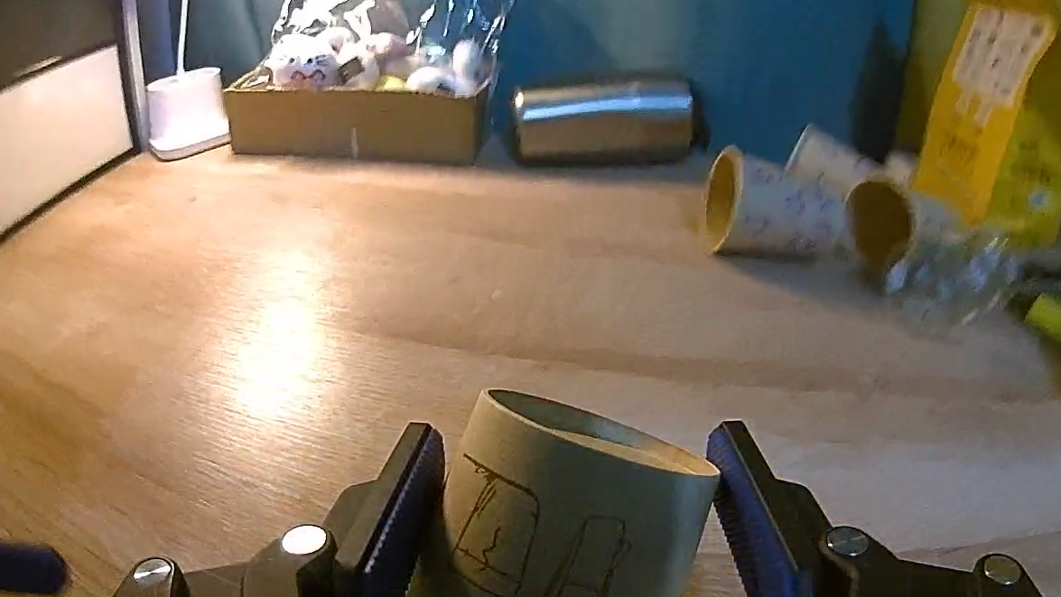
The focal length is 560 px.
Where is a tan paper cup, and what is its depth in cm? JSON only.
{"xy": [755, 206], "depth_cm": 32.8}
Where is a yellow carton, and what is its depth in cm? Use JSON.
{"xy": [996, 157], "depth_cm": 33.1}
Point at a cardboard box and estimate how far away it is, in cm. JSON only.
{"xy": [354, 125], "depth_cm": 44.6}
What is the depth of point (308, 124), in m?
0.445
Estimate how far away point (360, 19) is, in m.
0.450
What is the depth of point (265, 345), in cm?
25.0
